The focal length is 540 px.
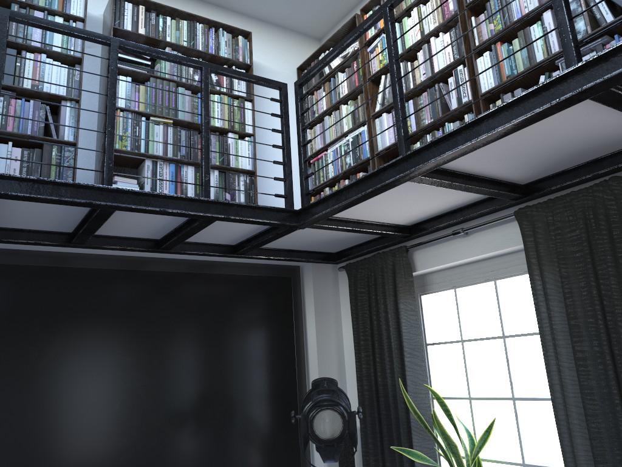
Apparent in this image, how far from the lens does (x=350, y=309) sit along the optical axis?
4.17 meters

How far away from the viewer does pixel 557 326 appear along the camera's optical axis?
8.52ft

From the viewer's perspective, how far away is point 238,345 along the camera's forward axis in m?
3.85

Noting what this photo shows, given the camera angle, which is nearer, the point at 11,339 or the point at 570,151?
the point at 570,151

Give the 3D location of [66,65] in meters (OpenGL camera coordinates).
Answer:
(-1.51, 0.90, -3.31)

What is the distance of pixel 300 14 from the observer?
459 centimetres

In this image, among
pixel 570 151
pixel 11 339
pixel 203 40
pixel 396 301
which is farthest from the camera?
pixel 203 40

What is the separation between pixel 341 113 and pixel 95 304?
2.18 meters

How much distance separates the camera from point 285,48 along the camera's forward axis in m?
4.70

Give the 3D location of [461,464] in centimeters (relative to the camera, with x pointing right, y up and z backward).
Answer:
(85, -142, -304)

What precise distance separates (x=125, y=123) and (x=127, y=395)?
171cm

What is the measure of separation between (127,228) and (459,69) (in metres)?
2.17

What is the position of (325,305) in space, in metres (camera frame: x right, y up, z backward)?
(0.12, -0.73, -4.21)

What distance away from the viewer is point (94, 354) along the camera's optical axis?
10.9ft

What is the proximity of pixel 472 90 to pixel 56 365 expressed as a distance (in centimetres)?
289

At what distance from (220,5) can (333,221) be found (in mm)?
2253

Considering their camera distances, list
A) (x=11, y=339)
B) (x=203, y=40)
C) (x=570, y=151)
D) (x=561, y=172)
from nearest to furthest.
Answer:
(x=570, y=151)
(x=561, y=172)
(x=11, y=339)
(x=203, y=40)

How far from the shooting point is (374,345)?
375cm

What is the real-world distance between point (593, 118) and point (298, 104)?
5.56 ft

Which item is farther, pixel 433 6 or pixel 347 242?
pixel 347 242

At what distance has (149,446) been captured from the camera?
11.0ft

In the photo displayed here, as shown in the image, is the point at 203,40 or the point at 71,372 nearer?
the point at 71,372

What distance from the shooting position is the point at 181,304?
3701 mm
